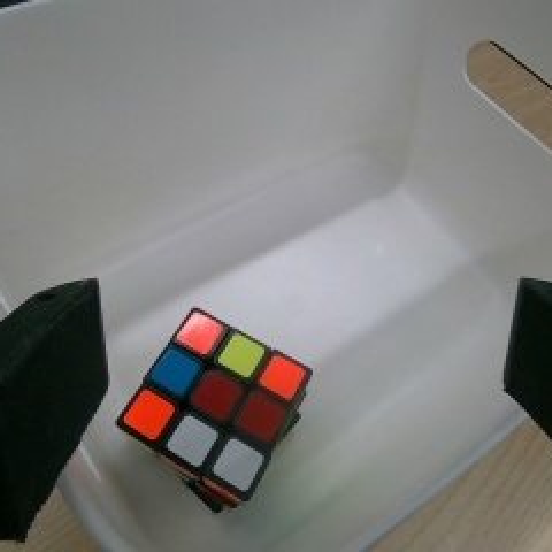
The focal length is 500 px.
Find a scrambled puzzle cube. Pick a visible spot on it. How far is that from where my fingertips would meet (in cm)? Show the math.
Where the fingertips would meet: pixel (300, 309), depth ≈ 11.4 cm
Scrambled puzzle cube: pixel (212, 408), depth ≈ 18.9 cm
Ahead = object depth - fingertip depth = 18.9 - 11.4 = 7.5 cm
Right of the fingertips ≈ -2.7 cm
Down from the fingertips ≈ 4.2 cm
Total distance = √(ahead² + right² + down²) = √(7.5² + (-2.7)² + 4.2²) = 9.0 cm
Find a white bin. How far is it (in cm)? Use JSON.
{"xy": [249, 157], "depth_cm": 28.7}
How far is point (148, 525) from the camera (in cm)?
22.0
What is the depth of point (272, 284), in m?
0.285
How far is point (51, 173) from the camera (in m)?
0.207
